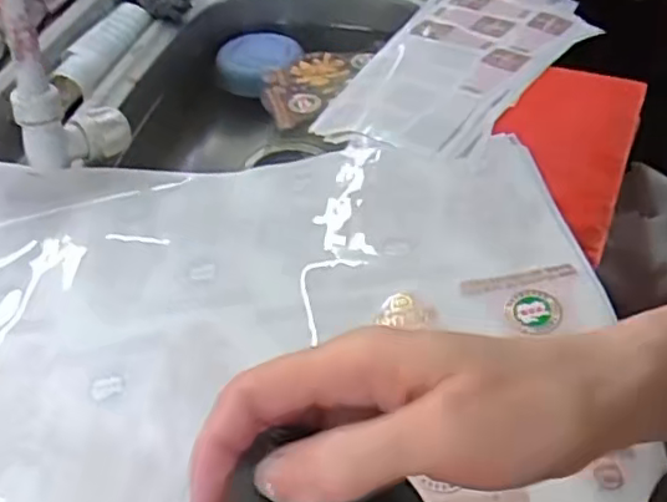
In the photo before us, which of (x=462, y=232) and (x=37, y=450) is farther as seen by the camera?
(x=462, y=232)

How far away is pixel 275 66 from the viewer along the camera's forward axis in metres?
0.822

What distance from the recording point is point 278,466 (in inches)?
8.82

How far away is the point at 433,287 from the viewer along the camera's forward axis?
18.52 inches

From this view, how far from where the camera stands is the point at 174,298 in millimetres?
480

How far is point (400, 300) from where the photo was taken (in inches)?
17.99

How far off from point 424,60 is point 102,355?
0.413 m

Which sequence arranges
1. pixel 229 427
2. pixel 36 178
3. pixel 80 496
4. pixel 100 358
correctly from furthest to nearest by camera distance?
pixel 36 178, pixel 100 358, pixel 80 496, pixel 229 427

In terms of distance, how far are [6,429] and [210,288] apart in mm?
151

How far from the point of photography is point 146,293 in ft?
1.604

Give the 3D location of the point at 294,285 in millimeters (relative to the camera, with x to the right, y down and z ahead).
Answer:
(-27, 24, 477)

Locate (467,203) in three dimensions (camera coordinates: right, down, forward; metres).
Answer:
(0.100, -0.035, 0.528)

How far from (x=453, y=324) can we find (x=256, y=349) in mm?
125

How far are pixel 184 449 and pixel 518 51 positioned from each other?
1.641ft

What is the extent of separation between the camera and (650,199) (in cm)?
111.6

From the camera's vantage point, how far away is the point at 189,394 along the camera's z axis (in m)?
0.427

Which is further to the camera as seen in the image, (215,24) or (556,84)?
(215,24)

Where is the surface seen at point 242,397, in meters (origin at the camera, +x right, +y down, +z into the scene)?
(-0.030, 0.048, 0.231)

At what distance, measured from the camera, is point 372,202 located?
53.0 cm

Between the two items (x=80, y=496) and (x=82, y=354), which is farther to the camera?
(x=82, y=354)

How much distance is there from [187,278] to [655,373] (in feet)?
1.096

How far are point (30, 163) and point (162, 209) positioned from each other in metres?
0.109

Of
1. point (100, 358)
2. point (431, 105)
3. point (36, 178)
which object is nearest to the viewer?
point (100, 358)
